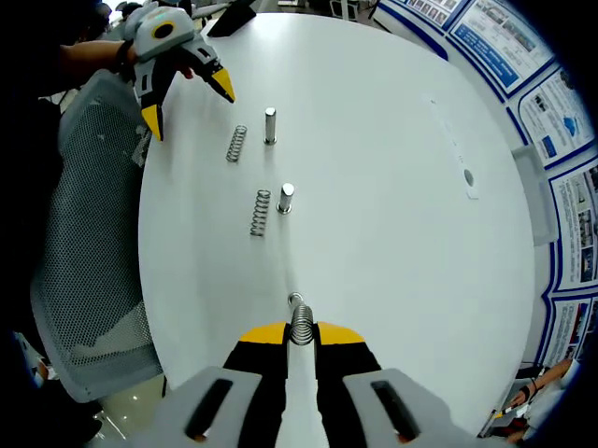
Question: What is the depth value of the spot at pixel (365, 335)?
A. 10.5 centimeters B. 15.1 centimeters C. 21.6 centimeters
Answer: C

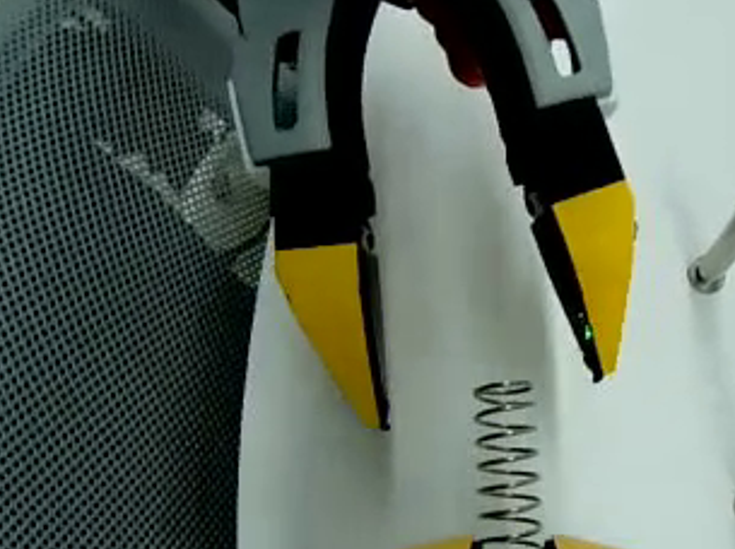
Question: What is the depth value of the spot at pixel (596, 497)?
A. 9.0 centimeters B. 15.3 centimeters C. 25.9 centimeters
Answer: B

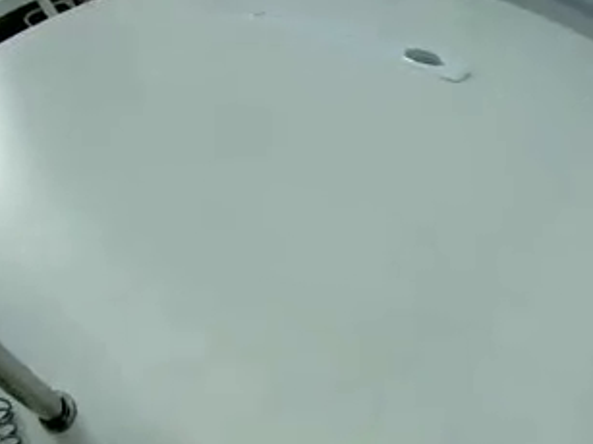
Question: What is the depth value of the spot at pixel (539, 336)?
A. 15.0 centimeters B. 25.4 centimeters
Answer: A

